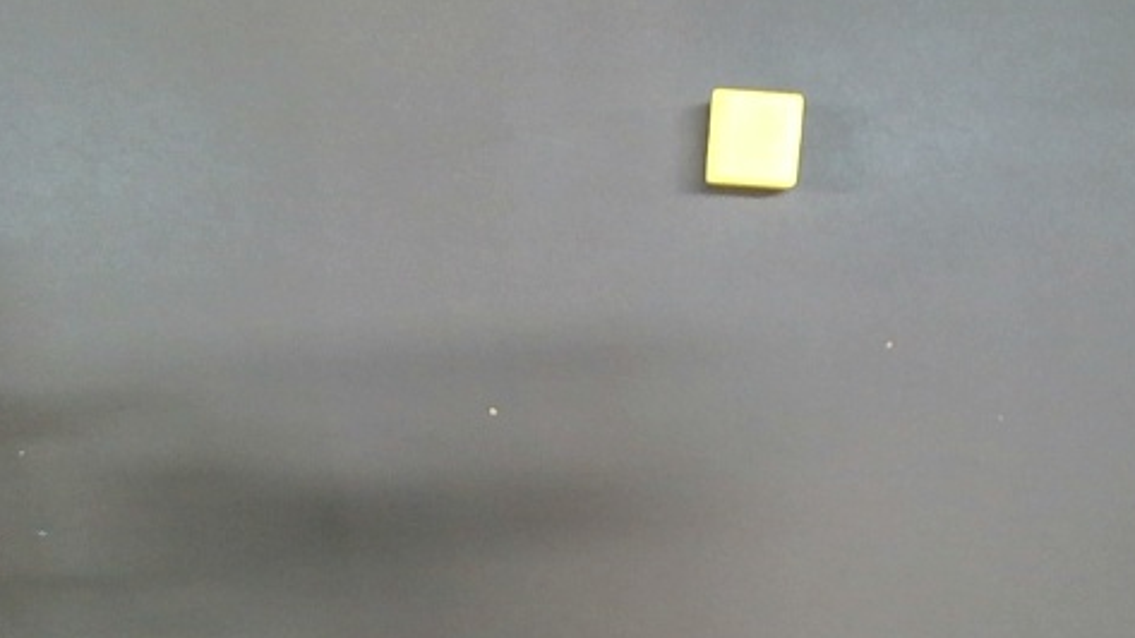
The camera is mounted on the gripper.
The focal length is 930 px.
The true width of the small bright yellow cube-like block is 5 centimetres.
The distance between the camera and the small bright yellow cube-like block comes out to 50 centimetres.
